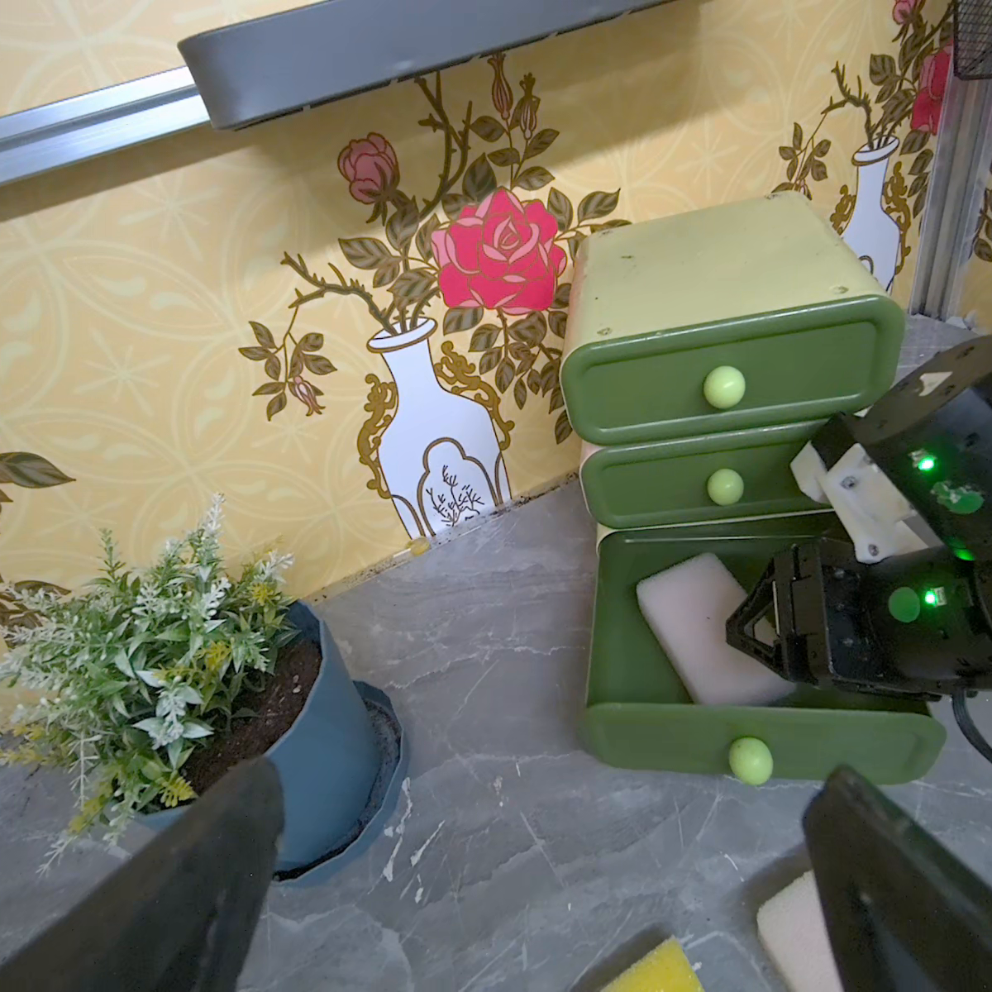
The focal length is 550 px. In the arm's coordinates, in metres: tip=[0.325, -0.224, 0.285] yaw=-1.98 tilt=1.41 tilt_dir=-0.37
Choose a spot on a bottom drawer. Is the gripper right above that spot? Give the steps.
Bottom drawer: at (661, 738)
Where the gripper would land: below the image
Error right in the image: about 0.029 m
Error up in the image: about 0.121 m
Image right, in the arm's axes = (cos(yaw), sin(yaw)) = (cos(-1.98), sin(-1.98)) = (-0.398, -0.917)
Image up, in the arm's axes = (-sin(yaw), cos(yaw)) = (0.917, -0.398)
Move = error right * image right + error up * image up = 0.029 * (-0.398, -0.917) + 0.121 * (0.917, -0.398) = (0.099, -0.075) m
New position = tip + move = (0.325, -0.224) + (0.099, -0.075) = (0.424, -0.299) m
Distance to move = sqrt(0.099^2 + (-0.075)^2) = 0.124 m
Lined up (within 0.02 m)? 0.124 >= 0.02, so no
